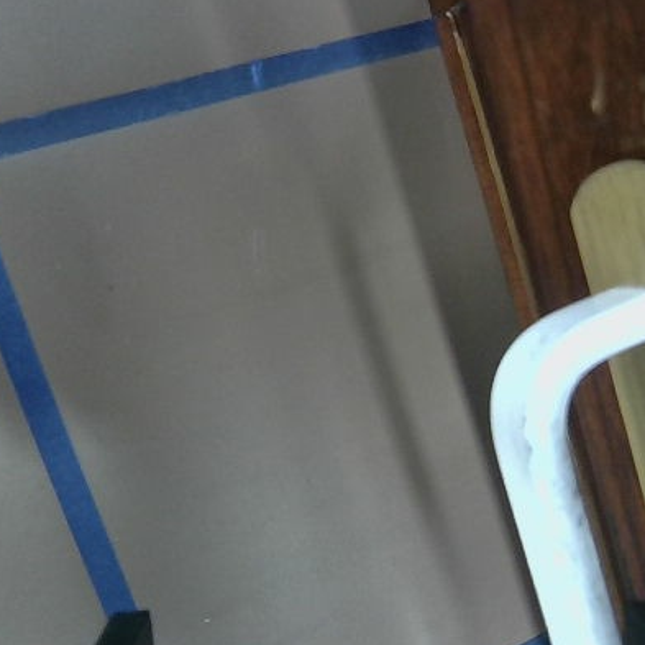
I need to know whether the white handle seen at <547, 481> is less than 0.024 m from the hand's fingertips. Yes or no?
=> no
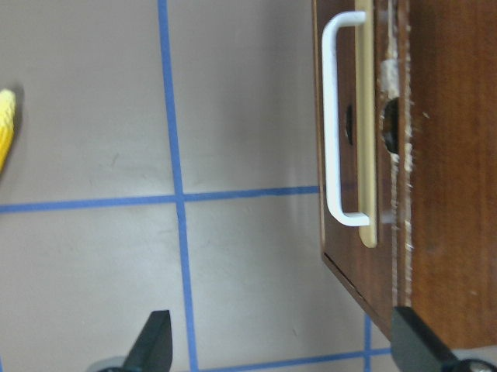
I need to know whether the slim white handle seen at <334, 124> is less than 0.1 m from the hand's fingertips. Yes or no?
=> no
